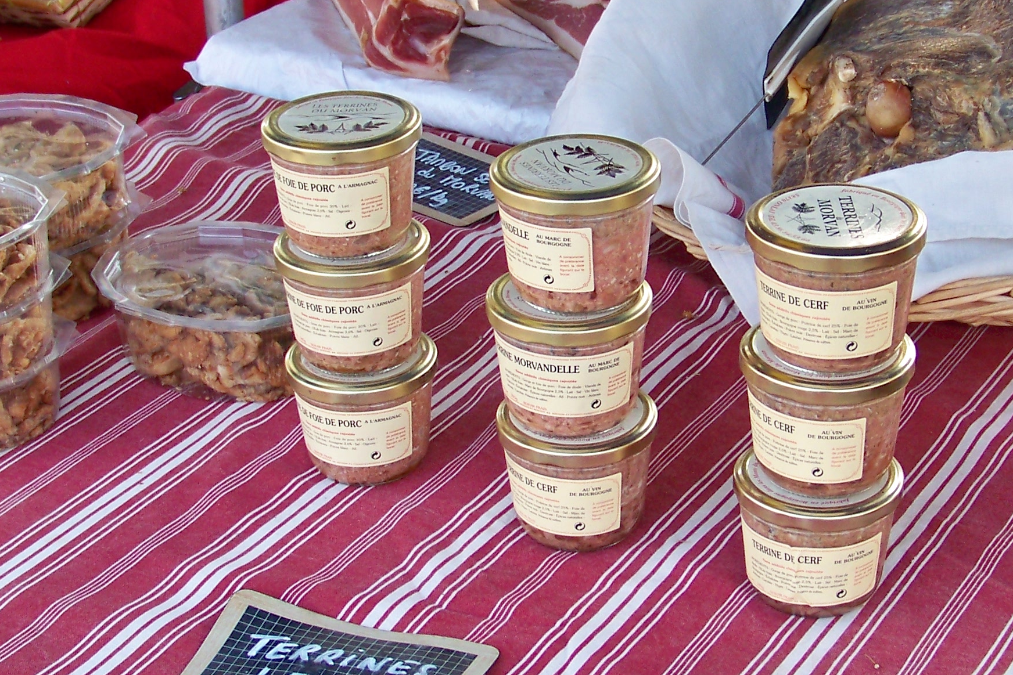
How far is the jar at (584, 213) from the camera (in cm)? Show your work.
Edge pixels: (572, 134), (572, 314)
Actual size ≈ 9.2 cm
Size in pixels = 314 - 134 = 180 px
Focal length ≈ 2020 px
Distance from the camera = focal length × actual size / size in pixels = 2020 × 9.2 / 180 = 103.2 cm
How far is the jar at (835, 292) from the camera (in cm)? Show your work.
Edge pixels: (835, 183), (835, 376)
Actual size ≈ 9.3 cm
Size in pixels = 376 - 183 = 193 px
Distance from the camera = focal length × actual size / size in pixels = 2020 × 9.3 / 193 = 97.3 cm
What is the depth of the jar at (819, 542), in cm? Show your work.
Edge pixels: (733, 483), (904, 483)
Actual size ≈ 8.8 cm
Size in pixels = 904 - 733 = 171 px
Distance from the camera = focal length × actual size / size in pixels = 2020 × 8.8 / 171 = 104.0 cm
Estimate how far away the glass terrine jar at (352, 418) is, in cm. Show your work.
Edge pixels: (285, 368), (435, 368)
Actual size ≈ 8.7 cm
Size in pixels = 435 - 285 = 150 px
Distance from the camera = focal length × actual size / size in pixels = 2020 × 8.7 / 150 = 117.2 cm
